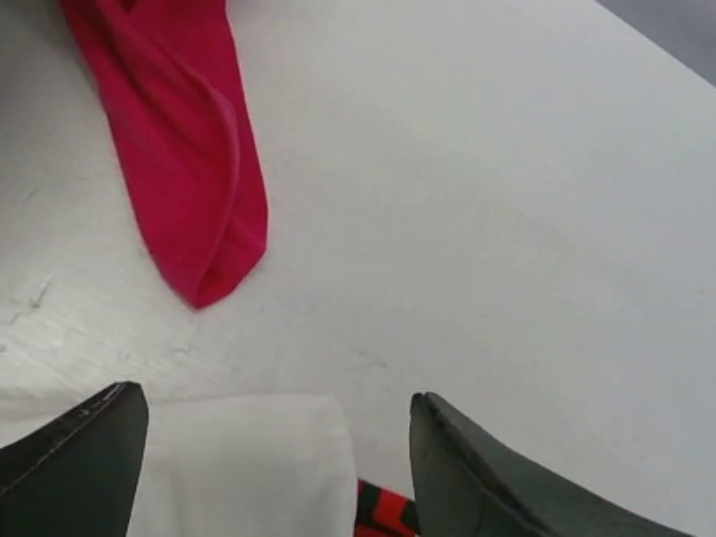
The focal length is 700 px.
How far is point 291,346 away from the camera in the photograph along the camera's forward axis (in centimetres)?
29.6

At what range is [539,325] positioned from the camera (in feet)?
1.108

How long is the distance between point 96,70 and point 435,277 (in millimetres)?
171

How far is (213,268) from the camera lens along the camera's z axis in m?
0.285

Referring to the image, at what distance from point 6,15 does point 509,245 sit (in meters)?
0.245

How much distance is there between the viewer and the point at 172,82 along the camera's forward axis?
277 millimetres

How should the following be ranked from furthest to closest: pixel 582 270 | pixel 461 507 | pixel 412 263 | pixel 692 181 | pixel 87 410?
pixel 692 181 → pixel 582 270 → pixel 412 263 → pixel 87 410 → pixel 461 507

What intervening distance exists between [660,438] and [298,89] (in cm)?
24.1

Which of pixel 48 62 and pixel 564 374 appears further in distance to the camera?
pixel 564 374

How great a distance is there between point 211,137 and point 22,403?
5.05 inches

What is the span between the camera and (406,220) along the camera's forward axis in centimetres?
32.6

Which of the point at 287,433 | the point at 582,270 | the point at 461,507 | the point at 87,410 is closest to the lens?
the point at 461,507

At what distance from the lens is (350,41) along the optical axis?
1.103ft

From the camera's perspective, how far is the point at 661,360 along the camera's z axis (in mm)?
356

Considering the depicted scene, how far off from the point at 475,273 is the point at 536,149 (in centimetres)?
7.4

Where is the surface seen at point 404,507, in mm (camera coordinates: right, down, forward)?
(17, 88, 253)

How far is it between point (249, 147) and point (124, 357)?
10.4cm

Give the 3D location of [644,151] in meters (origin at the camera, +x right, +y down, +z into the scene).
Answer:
(0.148, -0.060, 0.379)

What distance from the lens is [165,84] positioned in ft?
0.917

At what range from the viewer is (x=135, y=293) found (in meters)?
0.279

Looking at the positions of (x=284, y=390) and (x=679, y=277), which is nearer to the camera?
(x=284, y=390)

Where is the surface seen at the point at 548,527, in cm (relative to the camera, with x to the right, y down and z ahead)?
(2.1, 2.9, 7.7)

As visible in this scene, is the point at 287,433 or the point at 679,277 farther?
the point at 679,277
